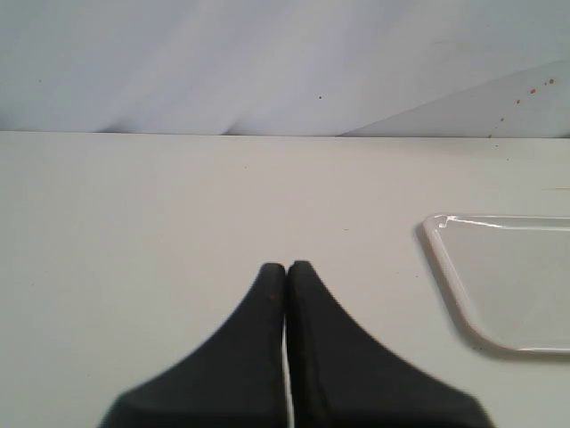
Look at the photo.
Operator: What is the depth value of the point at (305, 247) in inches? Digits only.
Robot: 18.8
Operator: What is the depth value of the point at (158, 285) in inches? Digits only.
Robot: 16.7
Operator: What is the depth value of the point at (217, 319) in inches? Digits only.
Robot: 15.2
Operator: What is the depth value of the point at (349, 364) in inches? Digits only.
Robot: 2.8
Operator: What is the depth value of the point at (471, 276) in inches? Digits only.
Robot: 17.4
